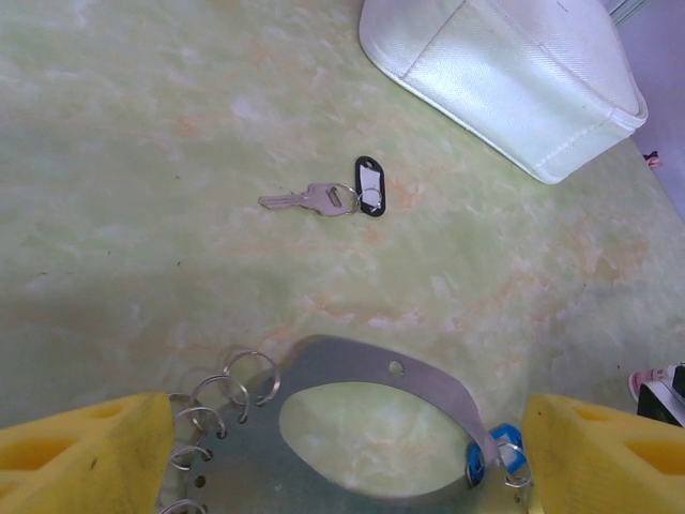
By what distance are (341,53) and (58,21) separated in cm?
19.3

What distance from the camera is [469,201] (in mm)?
332

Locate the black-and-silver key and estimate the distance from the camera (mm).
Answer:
(332, 197), 255 mm

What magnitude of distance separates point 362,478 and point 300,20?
0.317m

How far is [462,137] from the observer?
37.1cm

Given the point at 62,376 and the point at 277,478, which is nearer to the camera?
the point at 62,376

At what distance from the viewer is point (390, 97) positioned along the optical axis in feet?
1.115

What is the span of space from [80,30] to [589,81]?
0.356 m

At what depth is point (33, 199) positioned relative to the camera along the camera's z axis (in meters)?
0.172

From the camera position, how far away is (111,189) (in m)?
0.190

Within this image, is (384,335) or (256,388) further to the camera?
(384,335)

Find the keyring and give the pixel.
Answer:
(375,369)

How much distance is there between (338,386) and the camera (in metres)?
0.205

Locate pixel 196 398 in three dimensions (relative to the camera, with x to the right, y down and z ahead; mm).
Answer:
(-59, 58, 170)

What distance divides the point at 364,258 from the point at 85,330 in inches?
5.74

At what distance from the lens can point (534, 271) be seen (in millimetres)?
336

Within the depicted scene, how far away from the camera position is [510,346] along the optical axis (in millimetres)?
282

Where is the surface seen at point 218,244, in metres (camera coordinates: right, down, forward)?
(-0.060, -0.006, 0.205)

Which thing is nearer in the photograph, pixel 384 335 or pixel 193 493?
pixel 193 493
